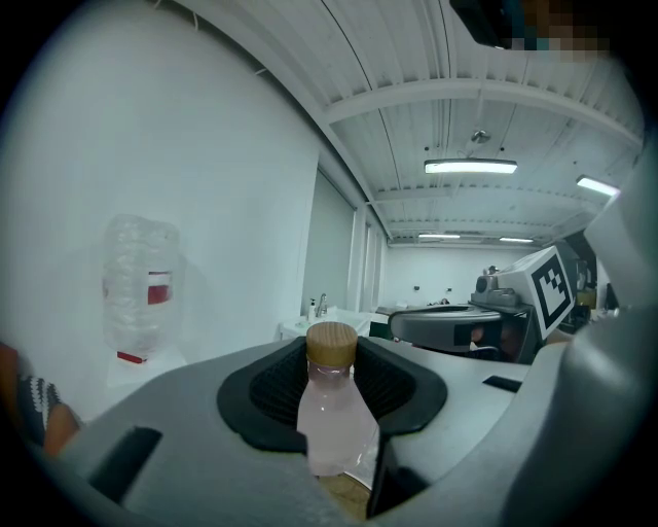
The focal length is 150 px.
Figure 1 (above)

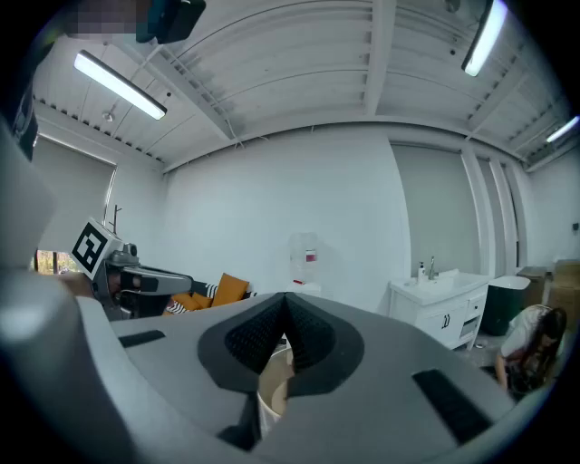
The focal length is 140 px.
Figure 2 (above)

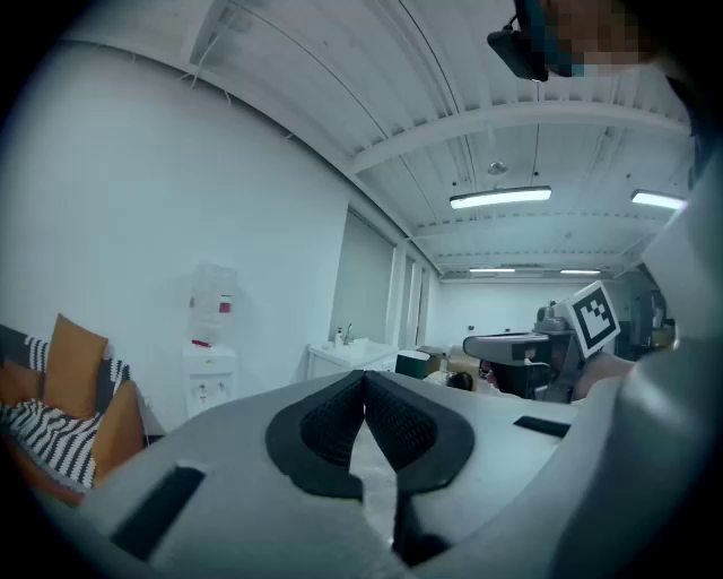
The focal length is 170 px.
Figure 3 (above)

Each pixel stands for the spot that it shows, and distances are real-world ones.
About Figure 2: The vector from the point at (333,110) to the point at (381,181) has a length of 1.08 m.
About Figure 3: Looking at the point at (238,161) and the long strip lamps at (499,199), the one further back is the long strip lamps at (499,199).
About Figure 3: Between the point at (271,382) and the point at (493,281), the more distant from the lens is the point at (493,281).
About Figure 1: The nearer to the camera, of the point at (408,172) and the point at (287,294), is the point at (287,294).
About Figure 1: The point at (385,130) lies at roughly 1.40 m from the camera.
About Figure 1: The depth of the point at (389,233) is 4.49 m.
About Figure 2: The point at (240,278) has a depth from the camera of 1.54 m.
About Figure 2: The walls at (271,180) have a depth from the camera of 1.61 m.
